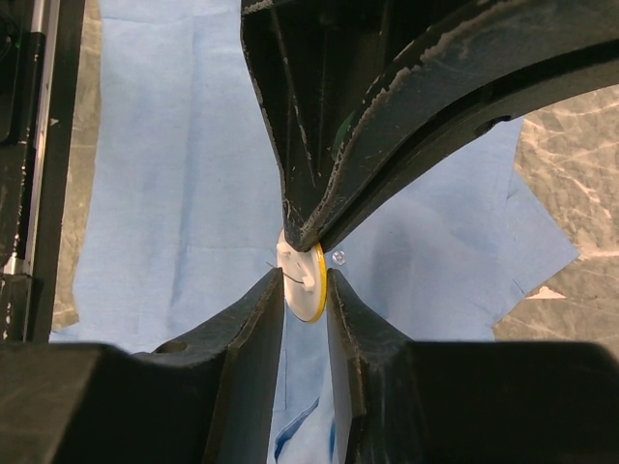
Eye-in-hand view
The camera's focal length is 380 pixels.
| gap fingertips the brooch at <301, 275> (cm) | 0.3 |
